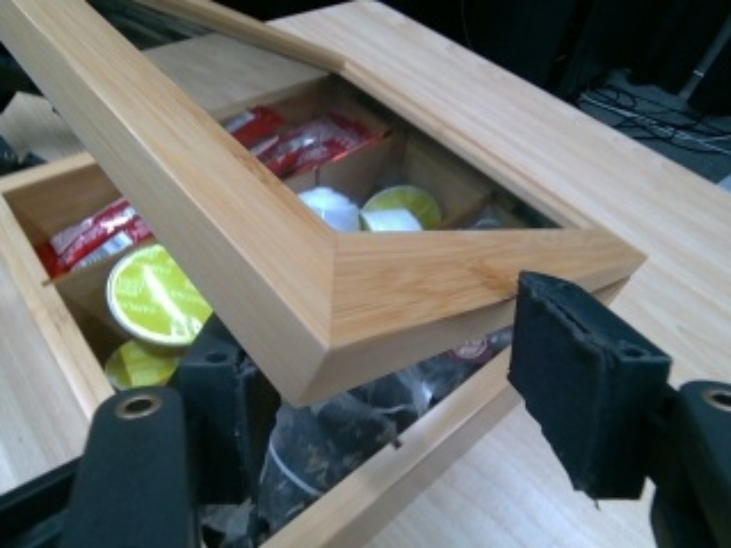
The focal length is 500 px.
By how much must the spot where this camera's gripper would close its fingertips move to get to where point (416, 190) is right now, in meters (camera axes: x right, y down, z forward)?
(0.024, -0.056, 0.182)

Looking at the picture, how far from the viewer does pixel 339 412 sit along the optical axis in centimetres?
19.0

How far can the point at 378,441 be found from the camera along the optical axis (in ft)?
0.596

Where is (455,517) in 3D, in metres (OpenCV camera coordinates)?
(0.042, 0.113, 0.230)

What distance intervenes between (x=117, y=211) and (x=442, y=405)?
0.196 metres

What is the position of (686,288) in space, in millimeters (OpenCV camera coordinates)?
(224, 10, 349)

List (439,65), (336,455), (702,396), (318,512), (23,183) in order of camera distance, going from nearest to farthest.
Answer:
(702,396) → (318,512) → (336,455) → (23,183) → (439,65)

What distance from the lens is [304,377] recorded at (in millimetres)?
71

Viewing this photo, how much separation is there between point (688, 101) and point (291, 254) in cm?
224.9

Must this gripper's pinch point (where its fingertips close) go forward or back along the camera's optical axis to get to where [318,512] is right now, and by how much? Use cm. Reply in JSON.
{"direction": "forward", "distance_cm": 4.3}

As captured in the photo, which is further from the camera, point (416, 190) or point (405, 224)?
point (416, 190)

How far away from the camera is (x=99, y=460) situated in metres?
0.054

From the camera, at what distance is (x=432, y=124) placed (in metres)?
0.300

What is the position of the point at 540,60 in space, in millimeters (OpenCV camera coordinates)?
(547, -669, 1560)

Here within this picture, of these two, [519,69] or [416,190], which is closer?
[416,190]

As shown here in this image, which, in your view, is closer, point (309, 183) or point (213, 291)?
point (213, 291)

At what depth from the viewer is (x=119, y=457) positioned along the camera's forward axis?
0.054m

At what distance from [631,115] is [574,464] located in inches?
81.71

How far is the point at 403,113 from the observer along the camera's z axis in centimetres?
30.9

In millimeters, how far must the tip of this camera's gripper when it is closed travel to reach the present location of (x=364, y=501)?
82

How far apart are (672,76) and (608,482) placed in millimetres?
2349

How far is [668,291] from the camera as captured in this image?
344mm

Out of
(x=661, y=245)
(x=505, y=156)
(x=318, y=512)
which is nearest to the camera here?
(x=318, y=512)

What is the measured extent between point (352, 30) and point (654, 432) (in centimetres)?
57.6

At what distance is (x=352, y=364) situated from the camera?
0.077 m

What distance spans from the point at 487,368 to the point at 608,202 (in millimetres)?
271

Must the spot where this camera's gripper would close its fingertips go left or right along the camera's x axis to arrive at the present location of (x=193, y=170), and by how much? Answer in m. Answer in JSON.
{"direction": "left", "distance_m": 0.038}
